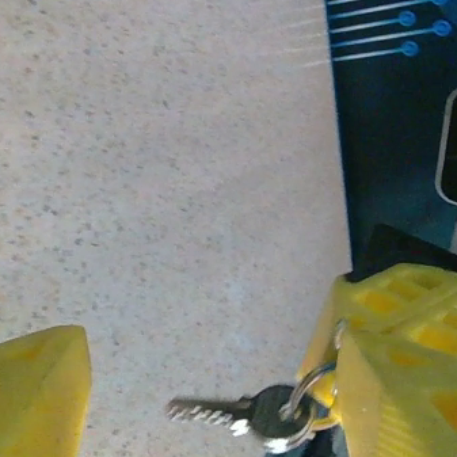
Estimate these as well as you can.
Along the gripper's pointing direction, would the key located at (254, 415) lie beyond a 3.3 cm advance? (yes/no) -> no
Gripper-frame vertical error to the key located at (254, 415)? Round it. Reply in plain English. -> In the gripper's own frame, the vertical correction needed to align with the key located at (254, 415) is 0.04 m down.
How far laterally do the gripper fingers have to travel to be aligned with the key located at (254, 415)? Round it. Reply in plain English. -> Relative to the jaws, the side-to-side position of the key located at (254, 415) is 0.01 m to the right.
